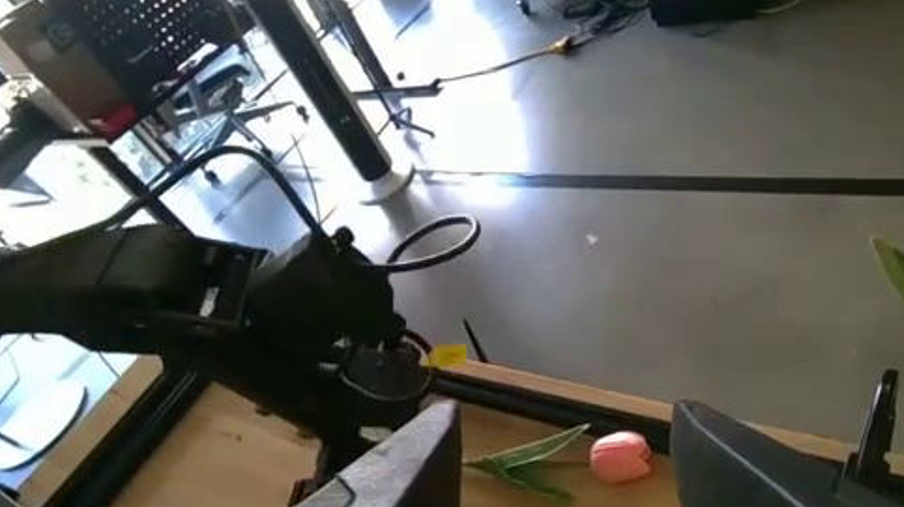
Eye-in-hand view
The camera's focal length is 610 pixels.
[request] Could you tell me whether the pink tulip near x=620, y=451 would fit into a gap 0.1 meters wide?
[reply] yes
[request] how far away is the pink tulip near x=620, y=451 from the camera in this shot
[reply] 0.458 meters
